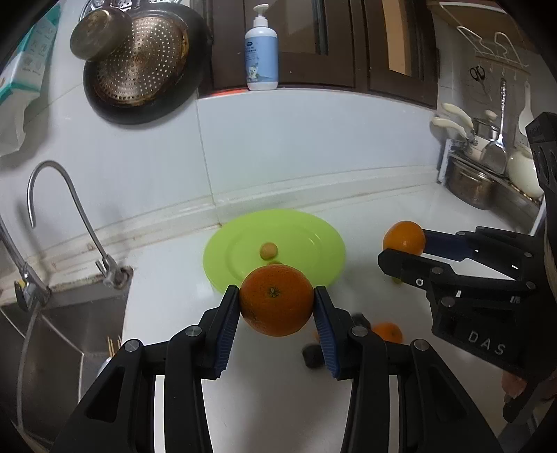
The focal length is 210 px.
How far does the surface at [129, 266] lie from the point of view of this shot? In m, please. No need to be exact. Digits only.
0.34
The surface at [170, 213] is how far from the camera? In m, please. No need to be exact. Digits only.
0.39
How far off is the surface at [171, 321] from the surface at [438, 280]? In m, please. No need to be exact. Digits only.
0.29
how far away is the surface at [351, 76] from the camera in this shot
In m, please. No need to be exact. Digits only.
0.39
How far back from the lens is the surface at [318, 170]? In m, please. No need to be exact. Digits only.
0.44
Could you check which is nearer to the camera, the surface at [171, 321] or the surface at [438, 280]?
surface at [438, 280]
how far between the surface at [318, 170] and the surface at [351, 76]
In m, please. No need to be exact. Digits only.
0.27
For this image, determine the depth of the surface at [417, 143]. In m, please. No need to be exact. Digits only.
0.49
